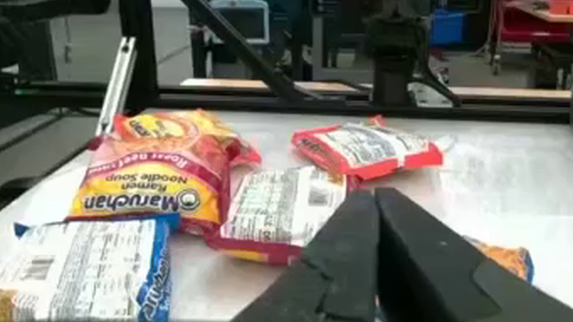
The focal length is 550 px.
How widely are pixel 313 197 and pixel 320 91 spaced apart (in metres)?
0.39

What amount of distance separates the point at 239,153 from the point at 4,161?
2.66 metres

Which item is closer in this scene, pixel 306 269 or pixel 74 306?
pixel 306 269

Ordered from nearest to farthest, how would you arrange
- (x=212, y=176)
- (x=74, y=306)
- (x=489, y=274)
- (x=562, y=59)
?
(x=489, y=274)
(x=74, y=306)
(x=212, y=176)
(x=562, y=59)

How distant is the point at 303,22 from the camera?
282.4cm

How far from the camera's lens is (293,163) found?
0.60 meters

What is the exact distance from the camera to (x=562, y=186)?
0.53 m

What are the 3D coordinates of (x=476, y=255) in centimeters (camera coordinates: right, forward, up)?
(2.6, 7.4, -1.3)

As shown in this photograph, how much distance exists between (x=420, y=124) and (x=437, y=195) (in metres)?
0.21

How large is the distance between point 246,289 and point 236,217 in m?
0.05

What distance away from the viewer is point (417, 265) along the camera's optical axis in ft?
0.24

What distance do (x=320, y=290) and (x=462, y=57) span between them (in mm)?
4628

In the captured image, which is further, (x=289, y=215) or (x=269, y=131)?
(x=269, y=131)

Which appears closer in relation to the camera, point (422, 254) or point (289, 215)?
point (422, 254)

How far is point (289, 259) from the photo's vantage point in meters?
0.39

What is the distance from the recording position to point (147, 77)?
2.545 feet

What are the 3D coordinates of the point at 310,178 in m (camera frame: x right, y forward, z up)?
(0.021, 0.463, -0.014)

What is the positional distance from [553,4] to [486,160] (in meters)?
2.85

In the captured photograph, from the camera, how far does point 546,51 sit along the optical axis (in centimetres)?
282.4

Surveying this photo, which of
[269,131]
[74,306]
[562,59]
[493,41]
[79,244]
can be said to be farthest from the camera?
[493,41]

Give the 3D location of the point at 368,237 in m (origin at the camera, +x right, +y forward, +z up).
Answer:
(0.012, 0.082, -0.011)

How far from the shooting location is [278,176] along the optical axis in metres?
0.47

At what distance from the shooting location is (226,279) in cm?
40.3
